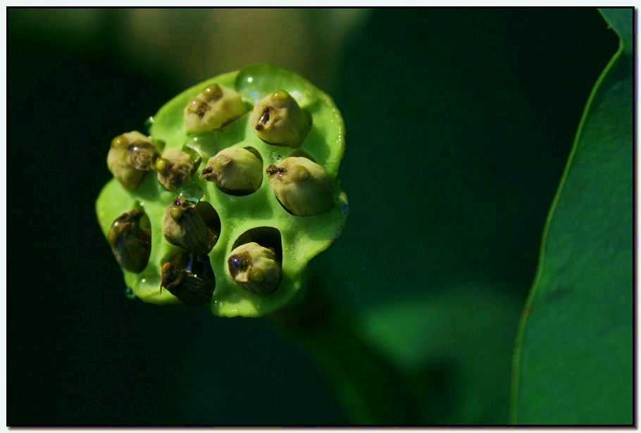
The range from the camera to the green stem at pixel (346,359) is 35.5 cm.
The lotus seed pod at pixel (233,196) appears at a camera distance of 29.4 cm.
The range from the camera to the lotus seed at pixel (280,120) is 29.1 cm.
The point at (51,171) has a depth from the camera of 45.2 cm.
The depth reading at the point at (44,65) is 46.4 cm.
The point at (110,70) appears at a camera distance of 47.8 cm.
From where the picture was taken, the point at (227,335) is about 46.7 cm away.
